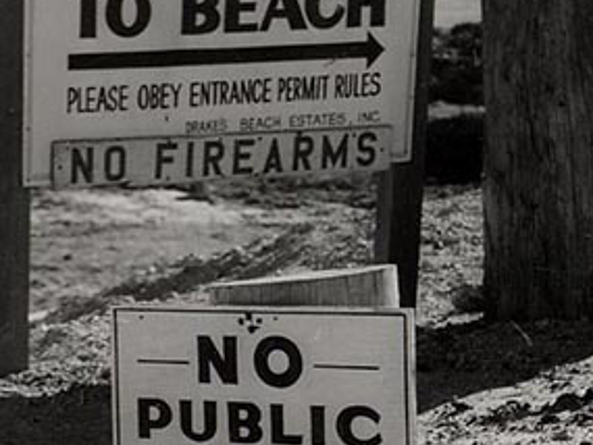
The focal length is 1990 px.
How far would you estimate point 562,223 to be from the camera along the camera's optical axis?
6.83 metres

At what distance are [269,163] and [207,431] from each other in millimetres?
2385

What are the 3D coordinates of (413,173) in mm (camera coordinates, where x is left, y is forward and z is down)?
(-429, 7329, -180)

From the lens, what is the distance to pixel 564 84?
6725 millimetres

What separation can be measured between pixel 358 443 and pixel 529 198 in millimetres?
2488

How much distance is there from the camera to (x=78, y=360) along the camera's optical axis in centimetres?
746

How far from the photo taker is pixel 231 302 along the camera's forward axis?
181 inches

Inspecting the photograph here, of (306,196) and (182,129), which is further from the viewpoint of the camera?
(306,196)

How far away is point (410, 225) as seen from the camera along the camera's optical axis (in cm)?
742

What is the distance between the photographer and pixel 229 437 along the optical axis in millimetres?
4648

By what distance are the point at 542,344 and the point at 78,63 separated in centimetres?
183

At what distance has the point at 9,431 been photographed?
6596 mm

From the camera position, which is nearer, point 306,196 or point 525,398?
point 525,398

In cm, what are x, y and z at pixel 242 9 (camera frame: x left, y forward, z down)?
(18, 673, -72)

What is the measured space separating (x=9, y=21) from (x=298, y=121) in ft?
3.59

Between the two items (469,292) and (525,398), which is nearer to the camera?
(525,398)

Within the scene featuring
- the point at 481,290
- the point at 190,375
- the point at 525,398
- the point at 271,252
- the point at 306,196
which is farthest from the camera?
the point at 306,196

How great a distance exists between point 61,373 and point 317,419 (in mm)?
2778

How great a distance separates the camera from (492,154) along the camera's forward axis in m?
6.97

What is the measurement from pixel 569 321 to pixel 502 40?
100cm

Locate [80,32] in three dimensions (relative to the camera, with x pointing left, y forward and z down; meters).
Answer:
(0.71, 6.52, -0.62)

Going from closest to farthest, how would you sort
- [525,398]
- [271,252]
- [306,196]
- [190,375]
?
[190,375], [525,398], [271,252], [306,196]

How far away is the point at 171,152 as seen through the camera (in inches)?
266
